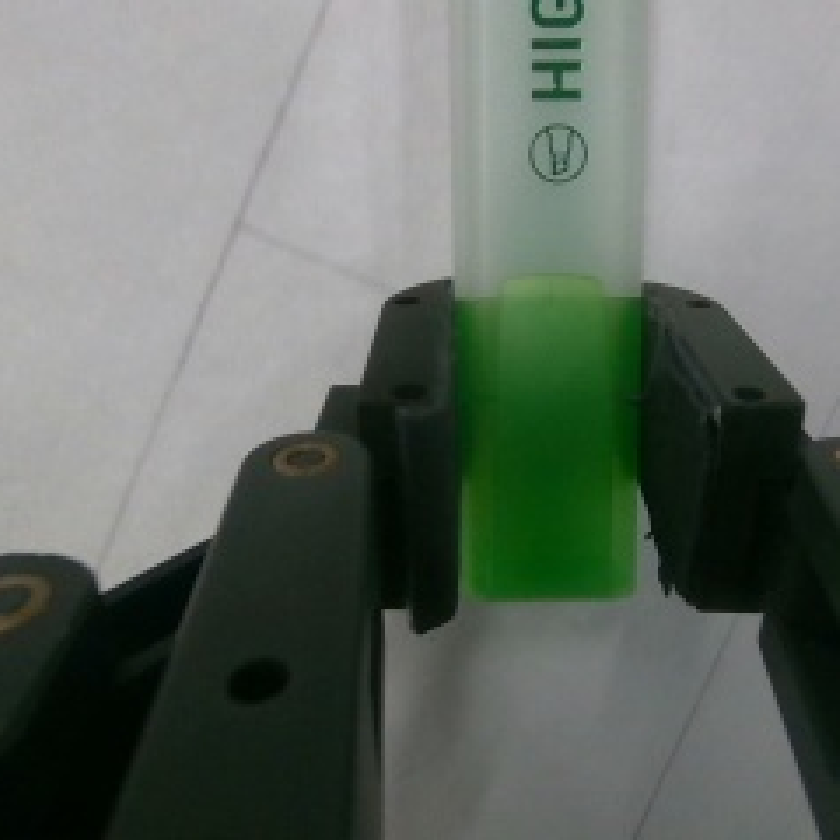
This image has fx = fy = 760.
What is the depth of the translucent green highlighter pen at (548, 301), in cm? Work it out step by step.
True span ≈ 2.2 cm
Edge pixels: (456, 301), (638, 301)
Span in the image = 638 - 456 = 182 px
Depth = focal length × true span / span in the image = 760 × 2.2 / 182 = 9.2 cm
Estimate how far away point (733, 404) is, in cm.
7.5
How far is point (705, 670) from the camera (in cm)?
11.4
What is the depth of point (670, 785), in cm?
11.5
